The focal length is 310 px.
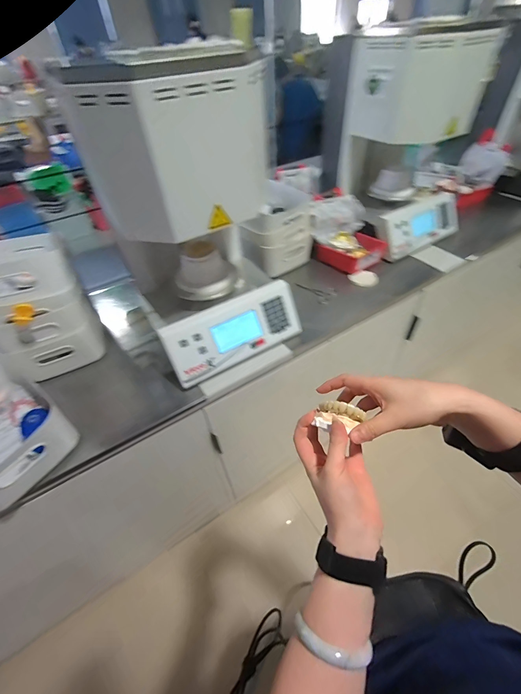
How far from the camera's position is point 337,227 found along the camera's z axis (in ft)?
3.307

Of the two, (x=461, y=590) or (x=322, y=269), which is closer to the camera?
(x=461, y=590)

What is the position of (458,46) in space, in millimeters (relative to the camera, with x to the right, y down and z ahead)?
(449, -683, 687)

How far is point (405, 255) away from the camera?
0.990 m

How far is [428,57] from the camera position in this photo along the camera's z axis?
72.1 cm

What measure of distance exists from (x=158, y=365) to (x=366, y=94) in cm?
93.1

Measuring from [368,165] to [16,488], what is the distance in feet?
4.378

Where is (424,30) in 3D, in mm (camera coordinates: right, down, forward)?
(370, -718, 685)

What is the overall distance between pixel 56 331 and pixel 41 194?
0.408 m

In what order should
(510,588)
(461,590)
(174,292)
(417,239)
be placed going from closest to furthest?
1. (461,590)
2. (174,292)
3. (417,239)
4. (510,588)

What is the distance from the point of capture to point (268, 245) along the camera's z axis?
0.898 metres

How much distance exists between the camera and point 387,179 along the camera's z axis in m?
1.019

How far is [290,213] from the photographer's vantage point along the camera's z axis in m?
0.918

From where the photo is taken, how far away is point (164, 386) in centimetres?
70.4

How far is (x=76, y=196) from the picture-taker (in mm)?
844

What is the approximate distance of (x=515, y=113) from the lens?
3.750ft

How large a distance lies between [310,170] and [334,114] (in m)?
0.185

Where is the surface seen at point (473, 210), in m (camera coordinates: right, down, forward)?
(0.982, -0.631, 1.399)

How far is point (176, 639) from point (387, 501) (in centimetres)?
96.0

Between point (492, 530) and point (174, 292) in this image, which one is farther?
point (492, 530)

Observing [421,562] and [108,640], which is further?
[421,562]

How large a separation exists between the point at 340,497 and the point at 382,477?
1269mm

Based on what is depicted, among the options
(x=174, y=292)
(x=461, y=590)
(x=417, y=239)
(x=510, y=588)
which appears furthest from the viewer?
(x=510, y=588)
